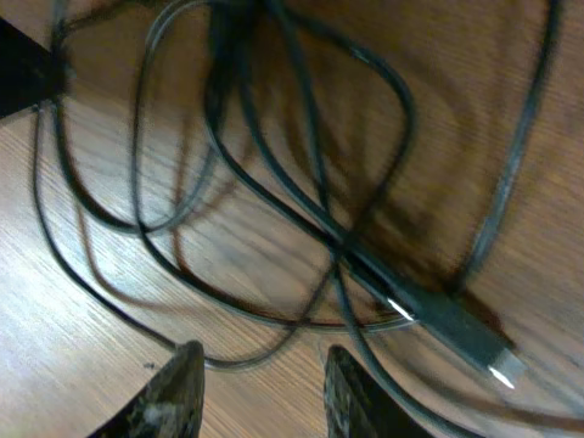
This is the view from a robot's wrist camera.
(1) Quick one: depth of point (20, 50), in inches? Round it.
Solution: about 6 inches
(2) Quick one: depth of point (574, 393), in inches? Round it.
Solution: about 4 inches
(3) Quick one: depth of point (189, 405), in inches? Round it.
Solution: about 3 inches
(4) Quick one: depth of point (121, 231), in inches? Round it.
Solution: about 7 inches
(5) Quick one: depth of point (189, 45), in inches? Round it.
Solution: about 6 inches
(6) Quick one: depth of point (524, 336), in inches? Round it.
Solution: about 5 inches
